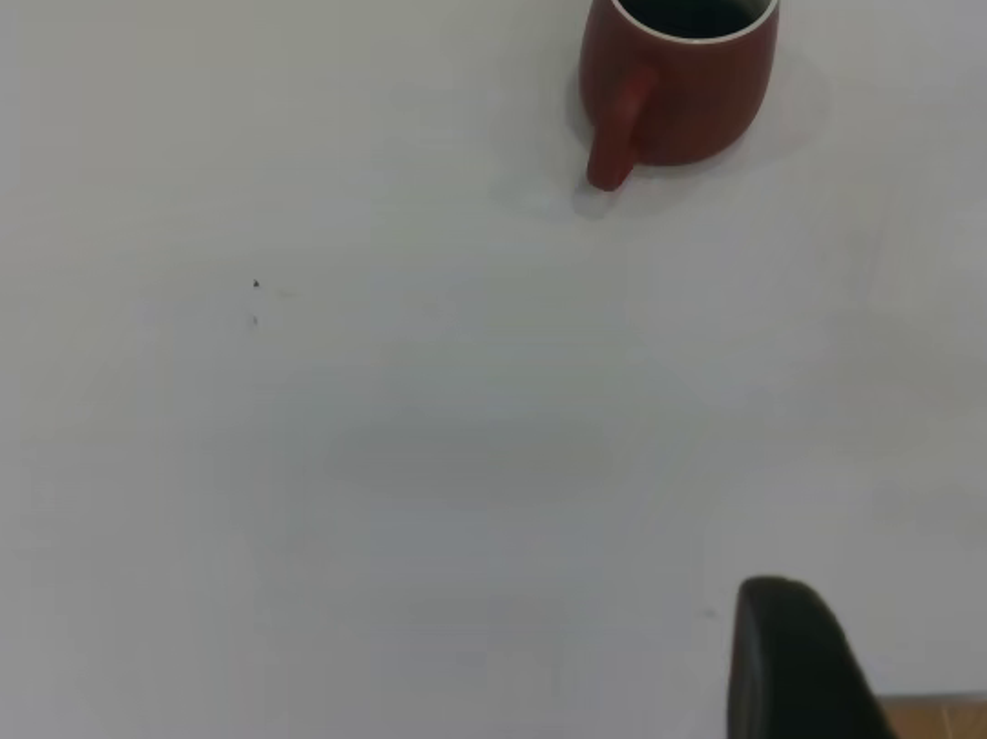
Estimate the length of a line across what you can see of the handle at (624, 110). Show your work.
Physical size ≈ 5.9 cm
Endpoints: (603, 188), (637, 67)
Apparent size = √((637 − 603)² + (188 − 67)²) = 126 px
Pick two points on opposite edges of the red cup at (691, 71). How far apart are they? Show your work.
Physical size ≈ 9.1 cm
Endpoints: (581, 71), (768, 71)
Apparent size = 768 − 581 = 187 px
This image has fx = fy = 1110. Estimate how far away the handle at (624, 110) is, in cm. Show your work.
Depth = focal length × physical size / apparent size = 1110 × 5.9 / 126 = 52.0 cm
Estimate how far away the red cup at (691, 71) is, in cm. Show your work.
Depth = focal length × physical size / apparent size = 1110 × 9.1 / 187 = 54.0 cm
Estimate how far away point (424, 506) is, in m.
0.492
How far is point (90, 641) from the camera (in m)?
0.466
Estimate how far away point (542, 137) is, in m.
0.586
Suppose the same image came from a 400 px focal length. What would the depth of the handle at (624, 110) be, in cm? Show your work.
Depth = focal length × physical size / apparent size = 400 × 5.9 / 126 = 18.7 cm
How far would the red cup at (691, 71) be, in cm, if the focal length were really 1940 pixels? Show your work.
Depth = focal length × physical size / apparent size = 1940 × 9.1 / 187 = 94.4 cm
